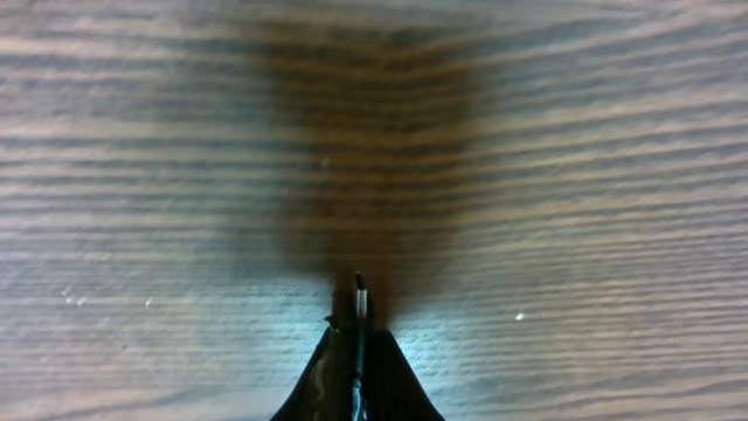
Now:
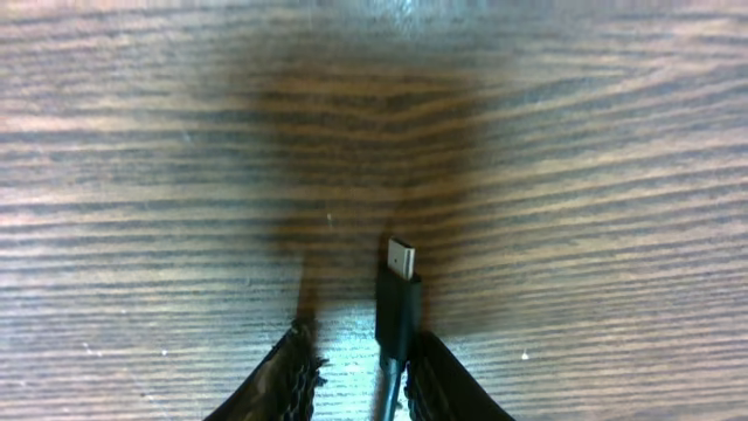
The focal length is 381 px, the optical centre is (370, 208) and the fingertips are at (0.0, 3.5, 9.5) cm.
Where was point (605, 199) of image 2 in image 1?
[614, 154]
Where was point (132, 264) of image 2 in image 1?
[113, 208]
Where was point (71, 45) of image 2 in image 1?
out of view
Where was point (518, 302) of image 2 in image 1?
[516, 260]
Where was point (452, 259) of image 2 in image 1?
[451, 212]
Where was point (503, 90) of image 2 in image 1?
[514, 30]
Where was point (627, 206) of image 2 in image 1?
[635, 162]
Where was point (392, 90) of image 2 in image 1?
[395, 25]
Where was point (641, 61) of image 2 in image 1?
[662, 2]
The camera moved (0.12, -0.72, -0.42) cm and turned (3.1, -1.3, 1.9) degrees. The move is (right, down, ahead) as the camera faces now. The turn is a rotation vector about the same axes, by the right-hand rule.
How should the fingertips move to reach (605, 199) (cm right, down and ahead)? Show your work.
Same point in image 1: (614, 154)
Lens distortion: small
Without the rotation = (614, 154) rotated by (-3.1, 1.3, -1.9) degrees = (623, 166)
Shift in y = 166 − 199 = -33 px
Pixels from centre = 166 − 208 = -42 px
Depth = (focal length × move down − pixels from centre × move ahead) / shift = (381 × (-0.72) − (-42) × (-0.42)) / (-33) = (-274.32 − 17.64) / (-33) = -291.96 / (-33) = 8.8 cm
Right of the camera = (x − centre x) × depth / focal length = (605 − 370) × 8.8 / 381 = 5.4 cm
Down from the camera = (y − centre y) × depth / focal length = (199 − 208) × 8.8 / 381 = -0.2 cm
Offset = (right, down, depth) − fingertips = (5.4, -0.2, 8.8) − (0.0, 3.5, 9.5) = (5.4, -3.7, -0.7) cm
Would the fingertips close on that exact spot? no
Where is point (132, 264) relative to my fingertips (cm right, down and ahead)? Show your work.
Same point in image 1: (113, 208)
Lens distortion: small
Without the rotation = (113, 208) rotated by (-3.1, 1.3, -1.9) degrees = (125, 237)
Shift in y = 237 − 264 = -27 px
Pixels from centre = 237 − 208 = 29 px
Depth = (focal length × move down − pixels from centre × move ahead) / shift = (381 × (-0.72) − 29 × (-0.42)) / (-27) = (-274.32 − (-12.18)) / (-27) = -262.14 / (-27) = 9.7 cm
Right of the camera = (x − centre x) × depth / focal length = (132 − 370) × 9.7 / 381 = -6.1 cm
Down from the camera = (y − centre y) × depth / focal length = (264 − 208) × 9.7 / 381 = 1.4 cm
Offset = (right, down, depth) − fingertips = (-6.1, 1.4, 9.7) − (0.0, 3.5, 9.5) = (-6.1, -2.1, 0.2) cm
Would the fingertips close on that exact spot? no
